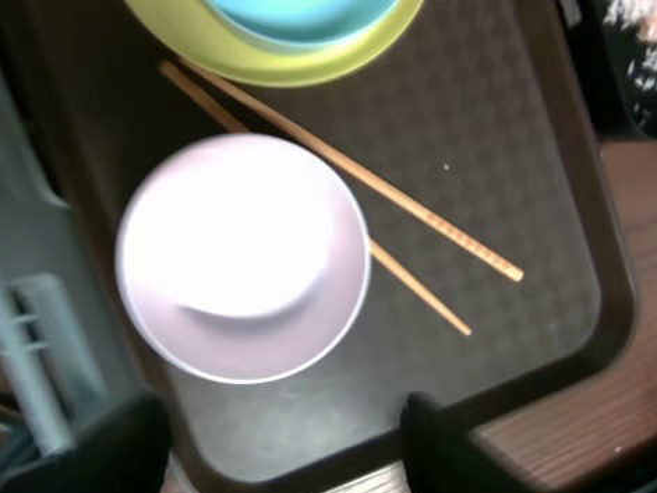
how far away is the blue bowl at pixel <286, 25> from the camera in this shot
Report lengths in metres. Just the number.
0.257

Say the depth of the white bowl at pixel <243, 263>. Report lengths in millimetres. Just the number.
263

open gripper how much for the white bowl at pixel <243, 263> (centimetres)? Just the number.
11.9

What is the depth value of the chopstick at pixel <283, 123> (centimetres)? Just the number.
26.2

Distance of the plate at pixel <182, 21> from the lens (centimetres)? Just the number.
24.8

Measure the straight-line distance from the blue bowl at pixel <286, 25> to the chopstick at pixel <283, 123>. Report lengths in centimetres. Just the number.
5.5

